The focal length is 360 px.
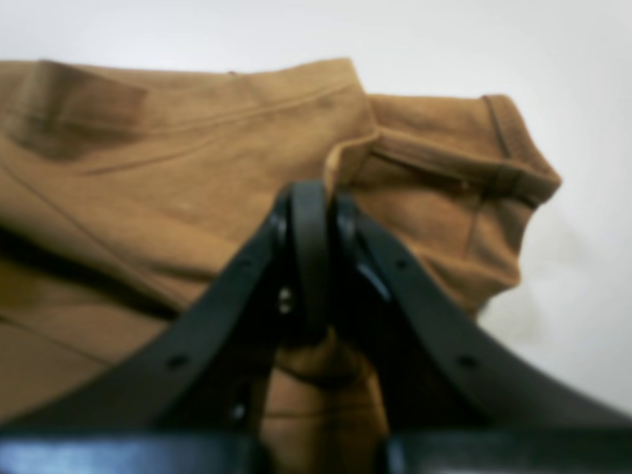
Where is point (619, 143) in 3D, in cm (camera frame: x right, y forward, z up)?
(12.6, 14.5, 3.9)

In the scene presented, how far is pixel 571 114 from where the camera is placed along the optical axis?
0.151m

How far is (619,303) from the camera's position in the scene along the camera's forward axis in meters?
0.129

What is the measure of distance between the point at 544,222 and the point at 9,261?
0.211 metres

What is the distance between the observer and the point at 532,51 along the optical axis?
0.525 ft

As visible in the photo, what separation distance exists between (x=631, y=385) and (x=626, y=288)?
3.4 cm

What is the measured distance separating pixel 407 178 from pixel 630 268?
0.091 metres

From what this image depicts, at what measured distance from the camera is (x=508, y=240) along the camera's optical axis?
0.126m

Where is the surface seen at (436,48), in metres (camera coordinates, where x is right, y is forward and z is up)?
(0.056, 0.165, 0.087)

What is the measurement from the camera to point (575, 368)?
0.409 ft

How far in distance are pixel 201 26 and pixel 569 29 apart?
17.4cm

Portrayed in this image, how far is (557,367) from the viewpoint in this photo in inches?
4.95

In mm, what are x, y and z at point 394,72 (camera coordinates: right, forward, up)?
(36, 163, 75)

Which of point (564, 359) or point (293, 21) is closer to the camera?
point (564, 359)

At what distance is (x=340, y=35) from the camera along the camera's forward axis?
0.558ft

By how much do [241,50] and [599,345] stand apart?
7.62 inches

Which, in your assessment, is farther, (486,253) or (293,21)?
(293,21)

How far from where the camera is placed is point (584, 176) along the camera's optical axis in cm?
14.3

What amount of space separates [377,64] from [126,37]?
0.125m

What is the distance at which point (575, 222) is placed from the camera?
138 millimetres
